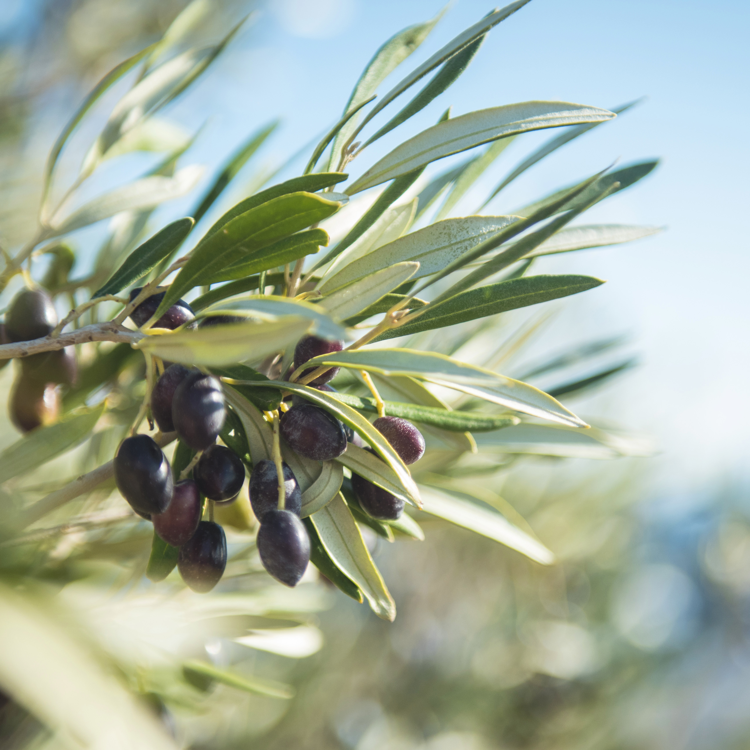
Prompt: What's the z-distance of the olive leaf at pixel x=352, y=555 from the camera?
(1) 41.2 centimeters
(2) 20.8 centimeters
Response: 2

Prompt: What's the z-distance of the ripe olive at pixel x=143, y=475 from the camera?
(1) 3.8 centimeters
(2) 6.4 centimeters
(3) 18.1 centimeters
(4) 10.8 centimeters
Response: 3

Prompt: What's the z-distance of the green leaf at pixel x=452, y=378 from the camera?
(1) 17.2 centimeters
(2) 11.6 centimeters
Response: 1

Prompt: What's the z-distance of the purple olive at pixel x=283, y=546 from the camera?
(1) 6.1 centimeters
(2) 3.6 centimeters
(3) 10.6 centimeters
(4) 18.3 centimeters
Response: 4

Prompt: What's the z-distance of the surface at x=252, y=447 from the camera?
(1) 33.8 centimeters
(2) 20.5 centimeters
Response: 2

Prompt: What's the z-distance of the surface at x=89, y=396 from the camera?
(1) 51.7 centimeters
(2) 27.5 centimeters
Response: 2

